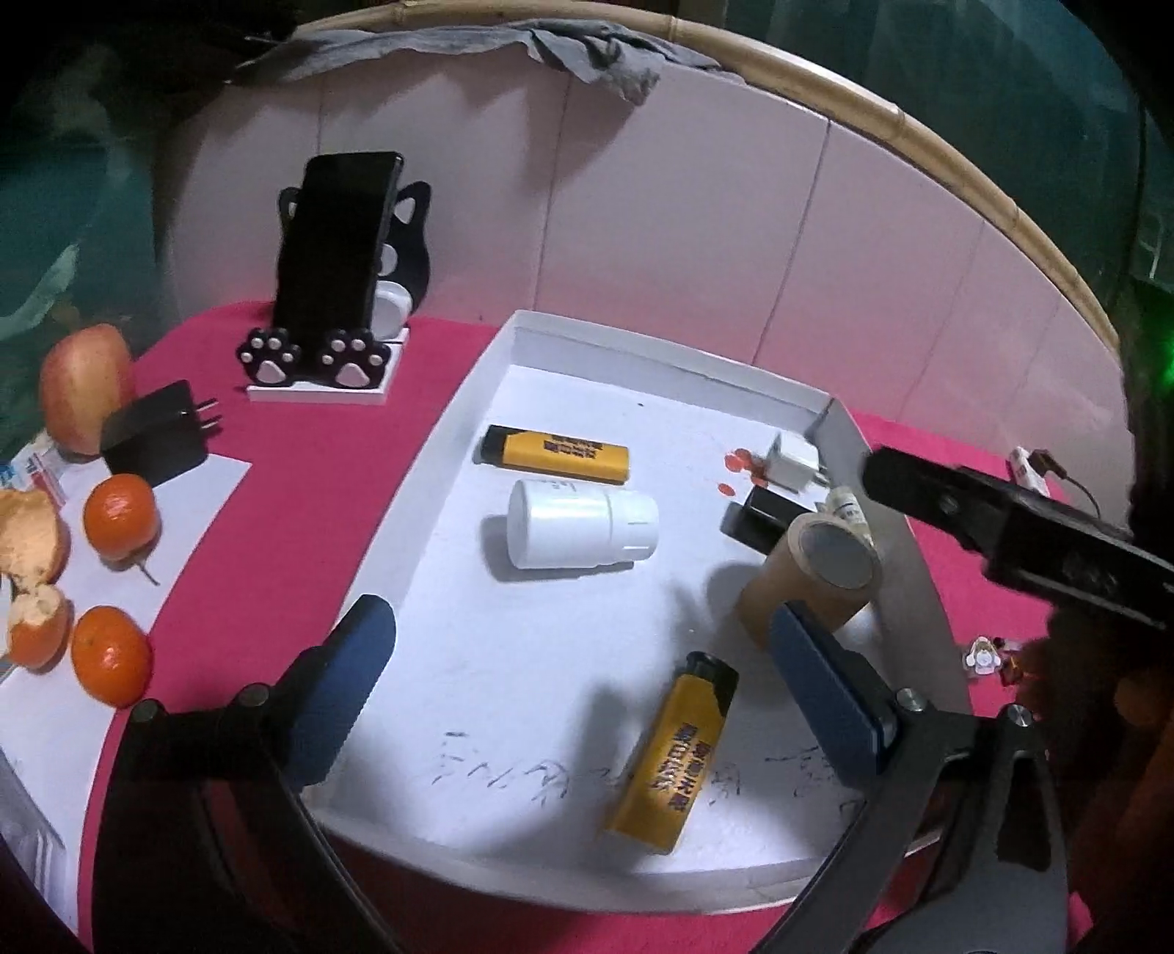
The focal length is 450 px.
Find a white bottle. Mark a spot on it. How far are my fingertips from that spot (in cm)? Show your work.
Where the fingertips would meet: pixel (580, 599), depth ≈ 13.1 cm
White bottle: pixel (580, 530), depth ≈ 17.2 cm
Ahead = object depth - fingertip depth = 17.2 - 13.1 = 4.1 cm
Right of the fingertips ≈ 0.0 cm
Down from the fingertips ≈ -1.6 cm
Total distance = sqrt(ahead^2 + right^2 + down^2) = sqrt(4.1^2 + 0.0^2 + (-1.6)^2) = 4.4 cm
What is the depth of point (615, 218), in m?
0.291
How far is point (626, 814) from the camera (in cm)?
11.4
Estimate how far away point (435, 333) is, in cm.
32.7
